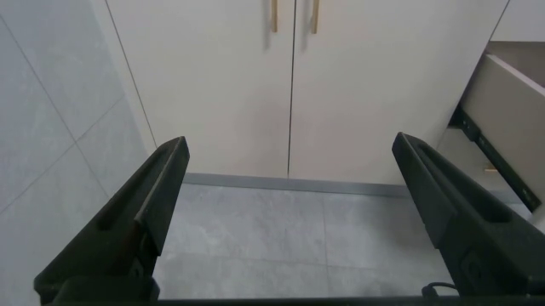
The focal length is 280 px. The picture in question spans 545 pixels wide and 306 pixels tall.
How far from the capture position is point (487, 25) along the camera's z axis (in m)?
0.529

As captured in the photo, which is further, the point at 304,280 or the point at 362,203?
the point at 362,203

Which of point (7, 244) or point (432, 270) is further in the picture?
point (432, 270)

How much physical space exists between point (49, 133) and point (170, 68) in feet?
0.914

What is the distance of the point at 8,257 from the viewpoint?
438 millimetres

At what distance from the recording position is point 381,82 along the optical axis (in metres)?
0.626

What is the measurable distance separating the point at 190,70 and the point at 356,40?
0.376 metres

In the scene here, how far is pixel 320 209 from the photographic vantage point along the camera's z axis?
902 millimetres

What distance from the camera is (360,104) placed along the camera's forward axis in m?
0.668

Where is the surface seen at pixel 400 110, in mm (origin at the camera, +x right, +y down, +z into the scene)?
(314, -111, 668)

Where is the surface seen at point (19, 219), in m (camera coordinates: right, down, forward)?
(-0.416, 0.104, 0.451)

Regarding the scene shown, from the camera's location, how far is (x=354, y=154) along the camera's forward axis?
773mm

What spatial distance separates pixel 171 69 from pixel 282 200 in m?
0.527

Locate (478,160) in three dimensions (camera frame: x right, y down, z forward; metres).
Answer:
(0.573, 0.010, 0.754)

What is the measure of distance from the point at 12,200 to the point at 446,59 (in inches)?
33.29

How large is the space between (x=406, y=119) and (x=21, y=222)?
2.659ft

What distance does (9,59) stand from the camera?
418 millimetres

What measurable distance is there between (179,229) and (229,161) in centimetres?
25.9

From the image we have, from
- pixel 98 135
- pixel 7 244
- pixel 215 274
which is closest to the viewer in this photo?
pixel 7 244

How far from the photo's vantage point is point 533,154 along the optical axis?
452 mm

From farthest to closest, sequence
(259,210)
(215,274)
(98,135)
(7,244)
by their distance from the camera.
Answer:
(259,210) > (215,274) > (98,135) > (7,244)

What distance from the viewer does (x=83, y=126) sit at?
57.3cm

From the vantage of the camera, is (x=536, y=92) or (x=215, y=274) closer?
(x=536, y=92)
